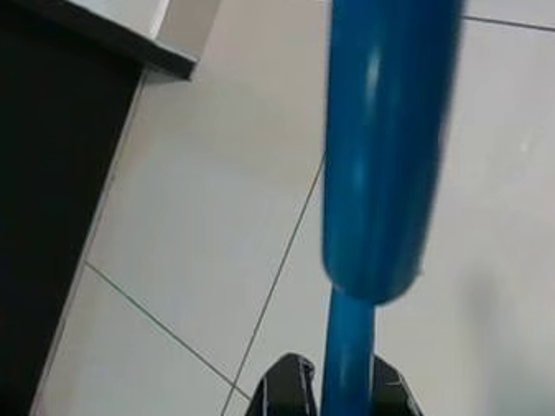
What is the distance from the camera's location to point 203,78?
1125 millimetres

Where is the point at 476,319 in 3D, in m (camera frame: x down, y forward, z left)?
(0.122, 0.723, -0.216)

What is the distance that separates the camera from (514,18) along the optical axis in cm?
77.5

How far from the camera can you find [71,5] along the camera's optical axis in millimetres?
987

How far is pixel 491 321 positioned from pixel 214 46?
25.64 inches

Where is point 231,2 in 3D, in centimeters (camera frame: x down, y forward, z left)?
(-32.7, 111.8, 7.6)

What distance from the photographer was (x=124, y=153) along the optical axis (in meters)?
1.236

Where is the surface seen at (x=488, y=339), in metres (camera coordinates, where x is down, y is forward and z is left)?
(0.142, 0.709, -0.226)

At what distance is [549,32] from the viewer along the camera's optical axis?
74.5 cm

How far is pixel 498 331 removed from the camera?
0.704 meters

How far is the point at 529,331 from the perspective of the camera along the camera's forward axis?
0.682 m

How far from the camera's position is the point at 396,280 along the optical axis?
0.070m

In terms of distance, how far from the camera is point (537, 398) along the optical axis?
26.03 inches
